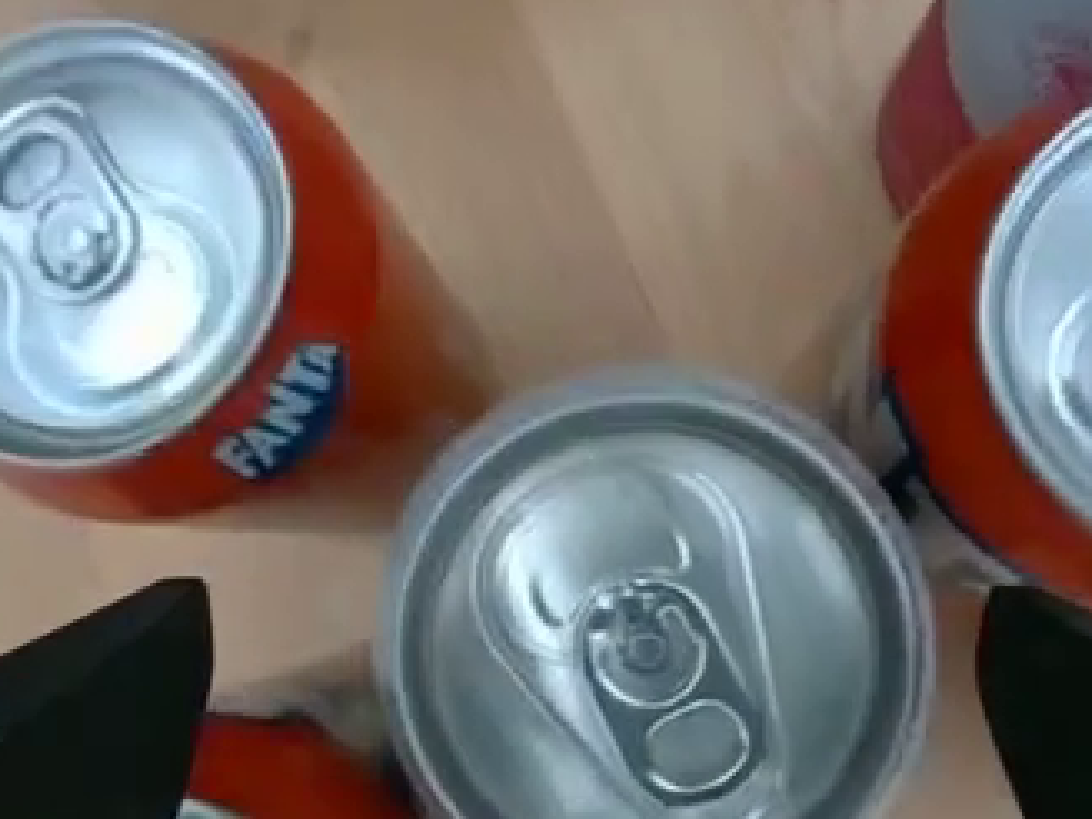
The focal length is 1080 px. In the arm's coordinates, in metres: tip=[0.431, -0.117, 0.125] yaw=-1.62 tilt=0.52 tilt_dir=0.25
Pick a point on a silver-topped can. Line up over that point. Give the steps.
Silver-topped can: at (660, 640)
Spot straight below the gripper: (566, 639)
Gap right in the image ≈ 0.009 m
Gap up in the image ≈ 0.000 m
Image right, in the arm's axes = (cos(yaw), sin(yaw)) = (cos(-1.62), sin(-1.62)) = (-0.049, -0.999)
Image up, in the arm's axes = (-sin(yaw), cos(yaw)) = (0.999, -0.049)
Move = gap right × image right + gap up × image up = 0.009 × (-0.049, -0.999) + 0.000 × (0.999, -0.049) = (0.000, -0.009) m
Target = tip + move = (0.431, -0.117) + (0.000, -0.009) = (0.431, -0.126) m
Length of the move = √(0.000² + (-0.009)²) = 0.009 m
Lined up before the move (within 0.02 m)? 0.009 < 0.02, so yes
